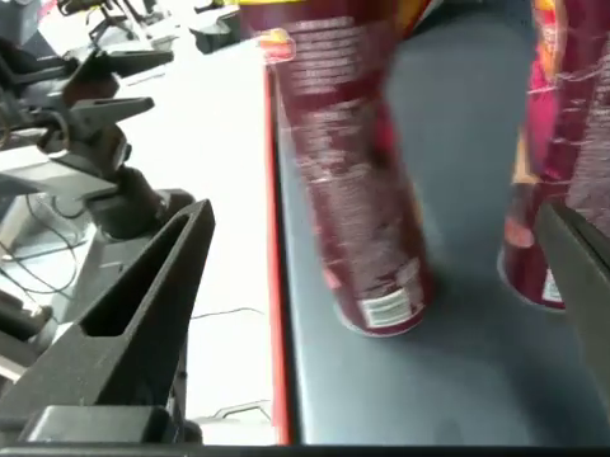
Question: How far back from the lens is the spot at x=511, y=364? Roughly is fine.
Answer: ~22 cm

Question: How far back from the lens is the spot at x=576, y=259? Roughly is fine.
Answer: ~10 cm

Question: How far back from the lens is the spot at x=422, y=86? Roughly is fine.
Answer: ~40 cm

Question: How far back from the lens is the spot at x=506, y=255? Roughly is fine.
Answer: ~24 cm

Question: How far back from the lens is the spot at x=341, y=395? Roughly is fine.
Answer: ~25 cm

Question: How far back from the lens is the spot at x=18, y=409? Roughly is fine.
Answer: ~7 cm

